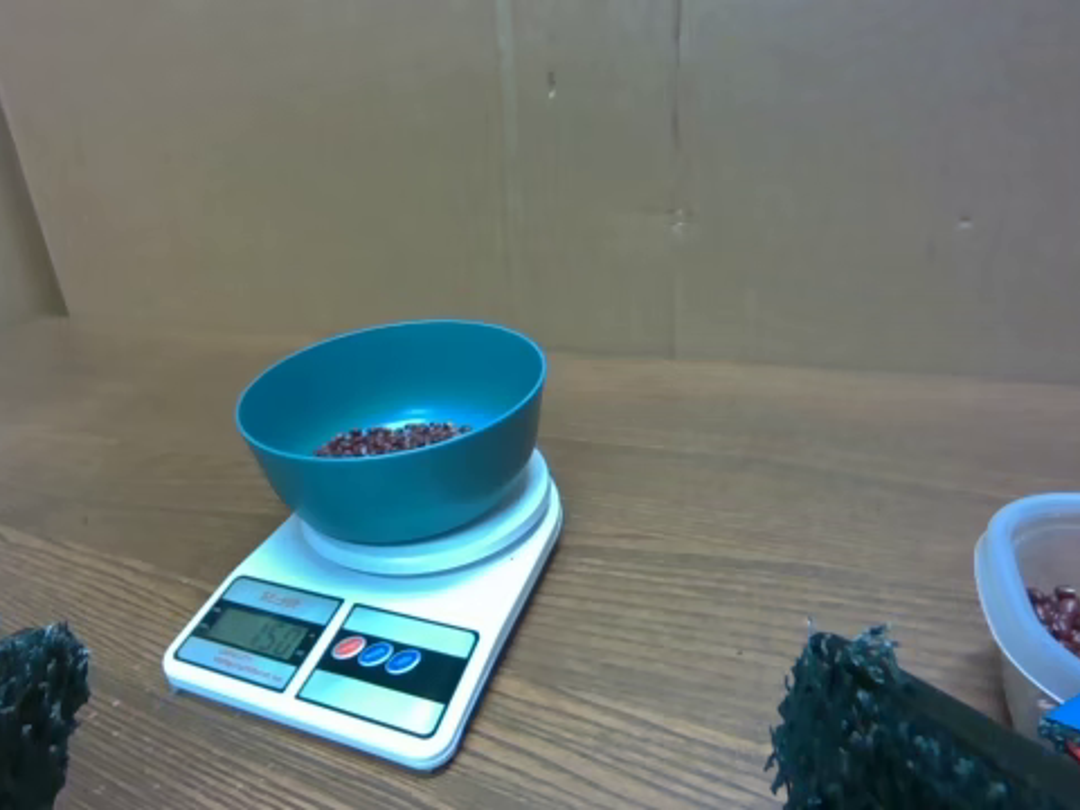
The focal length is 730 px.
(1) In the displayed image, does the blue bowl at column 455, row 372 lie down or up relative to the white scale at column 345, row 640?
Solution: up
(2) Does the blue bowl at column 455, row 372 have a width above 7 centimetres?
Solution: yes
